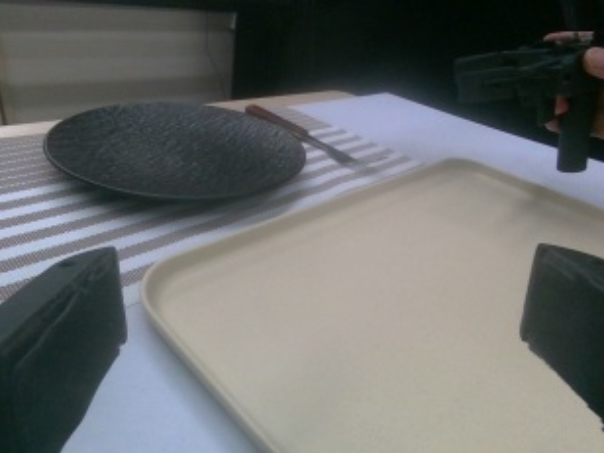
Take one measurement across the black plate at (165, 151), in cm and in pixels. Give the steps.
True span ≈ 20.3 cm
Edges: (46, 151), (302, 151)
Span in pixels = 302 - 46 = 256 px
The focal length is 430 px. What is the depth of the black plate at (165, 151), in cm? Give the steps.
Distance = focal length · true span / span in pixels = 430 · 20.3 / 256 = 34.1 cm
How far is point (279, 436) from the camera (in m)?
0.166
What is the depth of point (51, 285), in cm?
7.0
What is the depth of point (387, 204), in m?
0.352
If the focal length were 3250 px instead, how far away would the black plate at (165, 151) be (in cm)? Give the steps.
Distance = focal length · true span / span in pixels = 3250 · 20.3 / 256 = 257.7 cm
